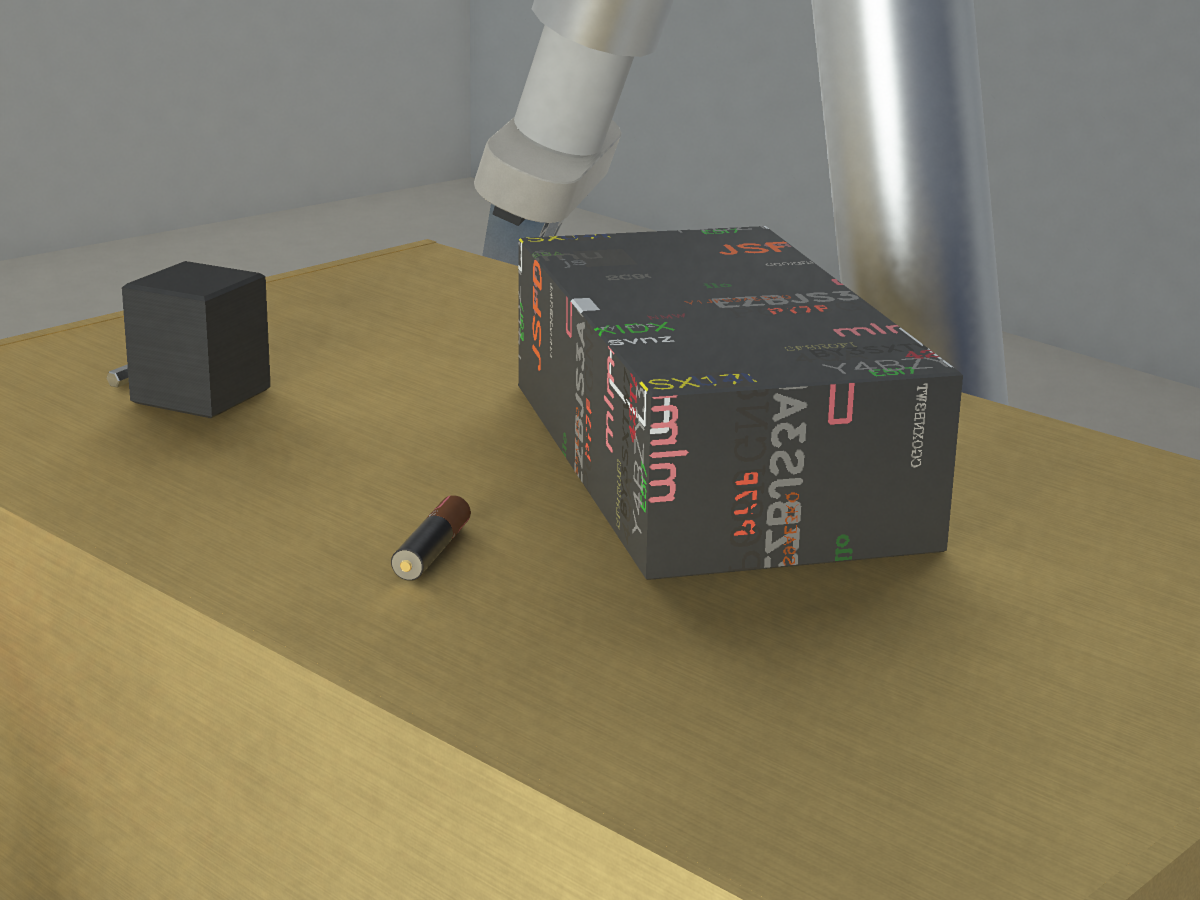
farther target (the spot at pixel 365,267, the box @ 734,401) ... spot at pixel 365,267
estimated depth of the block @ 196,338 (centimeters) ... 68.7
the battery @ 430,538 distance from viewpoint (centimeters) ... 57.8
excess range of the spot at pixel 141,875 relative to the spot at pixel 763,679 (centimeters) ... 9.8
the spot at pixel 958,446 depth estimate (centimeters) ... 68.6
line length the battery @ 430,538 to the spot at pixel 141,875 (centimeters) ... 15.2
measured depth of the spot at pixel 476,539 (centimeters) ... 60.1
